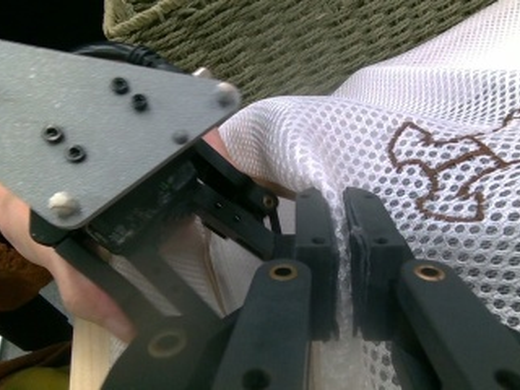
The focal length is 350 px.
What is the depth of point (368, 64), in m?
0.291
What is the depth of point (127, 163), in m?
0.090
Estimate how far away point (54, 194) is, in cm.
8.3
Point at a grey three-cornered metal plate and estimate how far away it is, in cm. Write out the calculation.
Position in the image: (31, 90)
Opposite edges: (70, 227), (100, 61)
Apparent span = √((100 − 70)² + (227 − 61)²) = 169 px
Physical span ≈ 4.4 cm
Depth = focal length × physical span / apparent span = 350 × 4.4 / 169 = 9.1 cm
